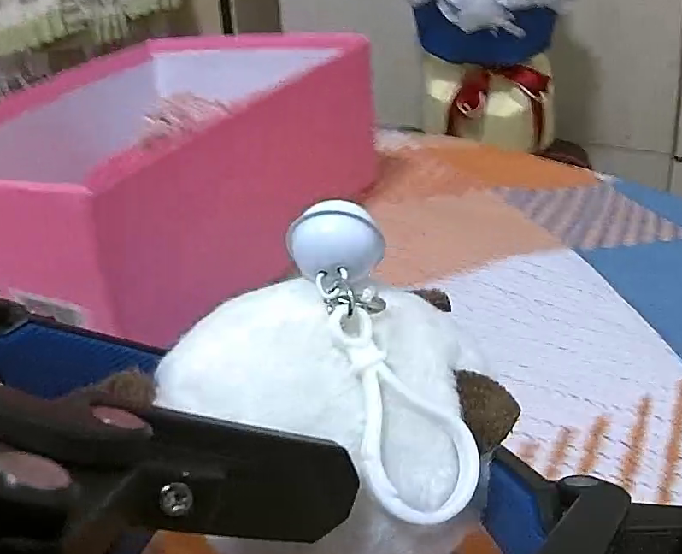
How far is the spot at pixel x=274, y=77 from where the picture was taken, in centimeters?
47.1 centimeters.
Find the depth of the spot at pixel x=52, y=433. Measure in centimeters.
6.4 centimeters.
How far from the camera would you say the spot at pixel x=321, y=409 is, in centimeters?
11.5 centimeters.
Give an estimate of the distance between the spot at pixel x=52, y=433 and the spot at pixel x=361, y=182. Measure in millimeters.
402 millimeters.
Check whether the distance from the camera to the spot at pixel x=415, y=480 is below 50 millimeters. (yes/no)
No.
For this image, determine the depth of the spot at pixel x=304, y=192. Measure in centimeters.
36.7 centimeters.
